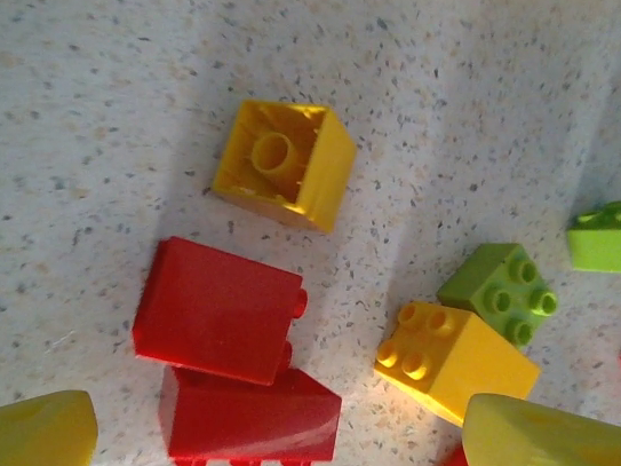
Estimate how far from the lens the green brick at [496, 284] is. In inches, please. Tell me briefly.
Answer: Close to 6.5 inches.
What's the approach distance from the fingertips to the larger yellow brick at [444, 355], in inches? Tell me briefly.
Answer: Looks like 1.8 inches.
How far do I shift left or right to line up with the larger yellow brick at [444, 355], in inches? Tell me briefly.
Answer: For the larger yellow brick at [444, 355]: 2.1 inches to the right.
The green brick at [496, 284] is to the right of the end effector, true?
Answer: yes
